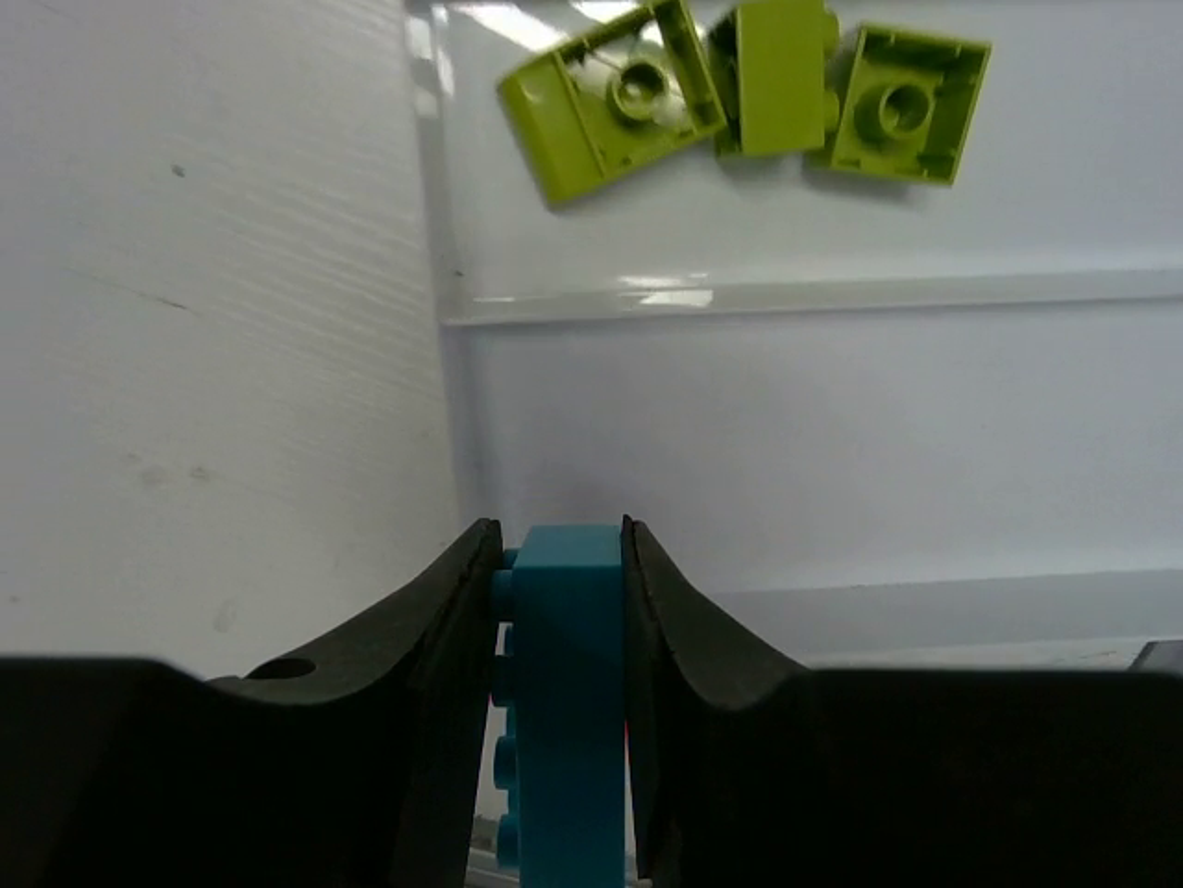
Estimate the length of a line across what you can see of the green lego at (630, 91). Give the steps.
Real size ≈ 4.7 cm
Edges: (521, 142), (704, 57)
Size in pixels = sqrt((704 - 521)^2 + (142 - 57)^2) = 202 px
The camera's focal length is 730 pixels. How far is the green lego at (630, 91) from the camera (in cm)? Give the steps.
Depth = focal length * real size / size in pixels = 730 * 4.7 / 202 = 17.0 cm
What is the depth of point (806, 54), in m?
0.152
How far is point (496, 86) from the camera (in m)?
0.179
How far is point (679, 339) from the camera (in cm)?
20.5
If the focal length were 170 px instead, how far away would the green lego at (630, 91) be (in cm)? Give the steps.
Depth = focal length * real size / size in pixels = 170 * 4.7 / 202 = 4.0 cm
